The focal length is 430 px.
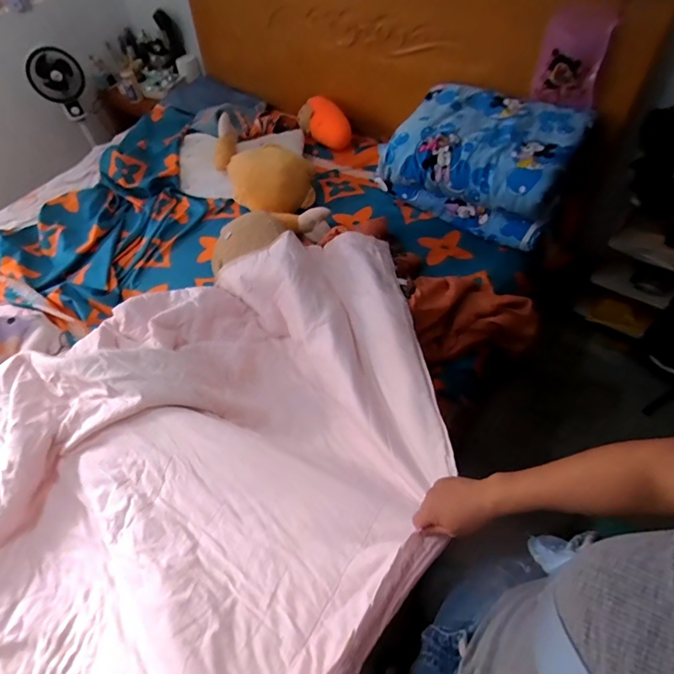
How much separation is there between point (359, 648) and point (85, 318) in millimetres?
1129

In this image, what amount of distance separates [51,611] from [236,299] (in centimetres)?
79.2

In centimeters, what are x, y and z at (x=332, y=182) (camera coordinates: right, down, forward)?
(-1.8, -59.2, 165.7)

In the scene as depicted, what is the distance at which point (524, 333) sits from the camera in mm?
1166

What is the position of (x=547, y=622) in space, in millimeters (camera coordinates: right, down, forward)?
(139, 190, 286)

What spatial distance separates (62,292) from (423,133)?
3.832 feet

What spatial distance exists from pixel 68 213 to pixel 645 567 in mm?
1876

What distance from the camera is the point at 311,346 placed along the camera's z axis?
3.171 ft

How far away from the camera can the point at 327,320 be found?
3.140ft

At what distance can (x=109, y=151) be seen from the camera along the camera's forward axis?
1695 millimetres

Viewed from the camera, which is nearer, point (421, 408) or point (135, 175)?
point (421, 408)

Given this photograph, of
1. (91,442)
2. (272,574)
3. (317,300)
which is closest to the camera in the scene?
(272,574)

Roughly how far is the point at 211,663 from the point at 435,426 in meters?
0.459

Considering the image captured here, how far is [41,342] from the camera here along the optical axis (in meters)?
1.133

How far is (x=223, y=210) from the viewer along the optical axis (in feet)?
5.275

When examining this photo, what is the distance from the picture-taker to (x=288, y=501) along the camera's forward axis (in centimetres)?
73.1

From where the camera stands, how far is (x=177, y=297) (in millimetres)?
1224

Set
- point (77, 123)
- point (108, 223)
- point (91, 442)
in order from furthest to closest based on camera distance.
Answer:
point (77, 123), point (108, 223), point (91, 442)

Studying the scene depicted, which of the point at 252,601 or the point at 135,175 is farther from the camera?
the point at 135,175

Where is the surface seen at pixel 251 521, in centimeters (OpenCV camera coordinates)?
(-14.4, 31.1, 72.6)

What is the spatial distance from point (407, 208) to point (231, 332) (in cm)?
76.1

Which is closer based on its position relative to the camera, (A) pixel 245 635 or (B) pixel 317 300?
(A) pixel 245 635

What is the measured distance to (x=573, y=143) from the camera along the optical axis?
1362mm
